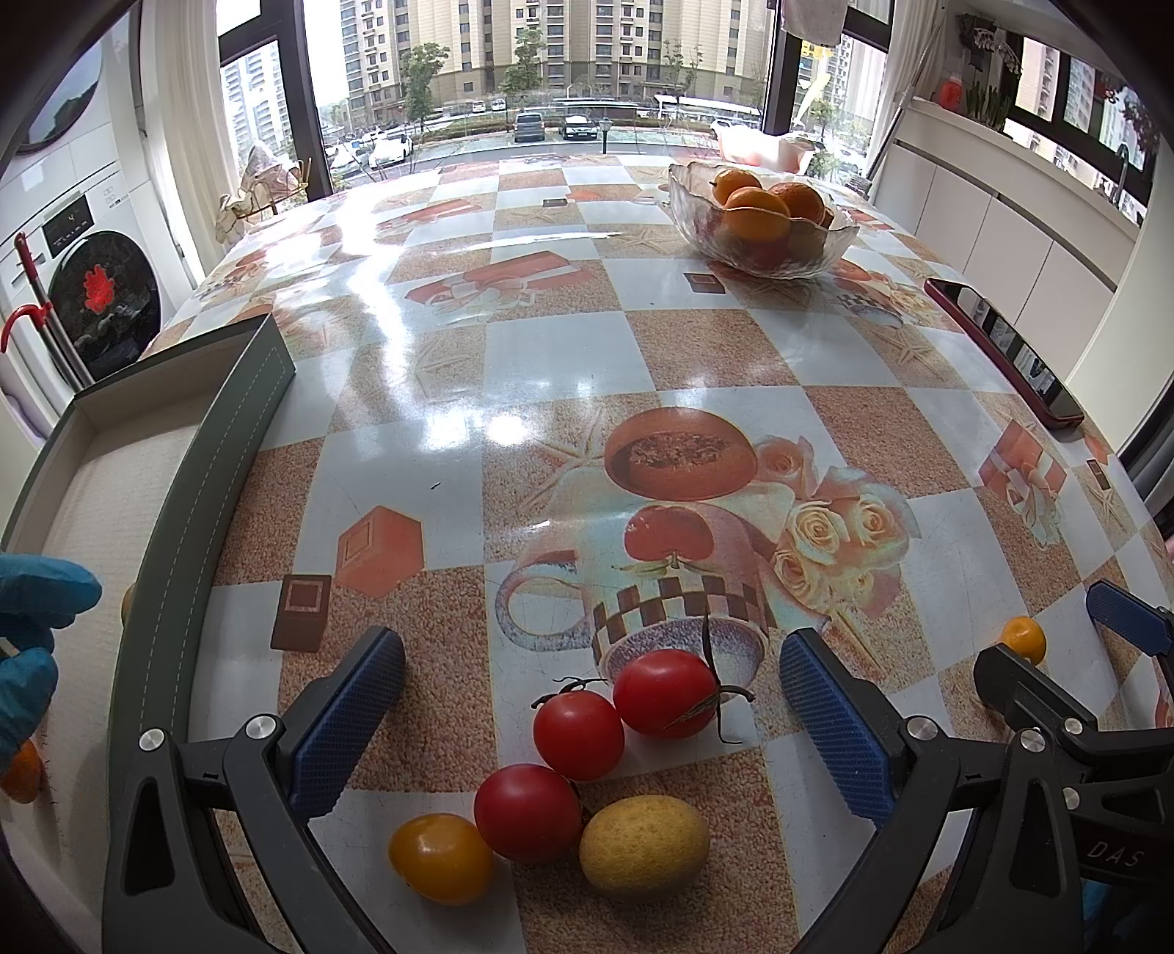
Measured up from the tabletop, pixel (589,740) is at 0.6 inches.
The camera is 4.5 inches above the tabletop.
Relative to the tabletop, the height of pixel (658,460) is 0.0 inches.
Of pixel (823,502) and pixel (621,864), pixel (823,502) is lower.
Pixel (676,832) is 0.9 inches above the tabletop.
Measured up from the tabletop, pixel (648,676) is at 0.7 inches.
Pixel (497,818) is 0.8 inches above the tabletop.
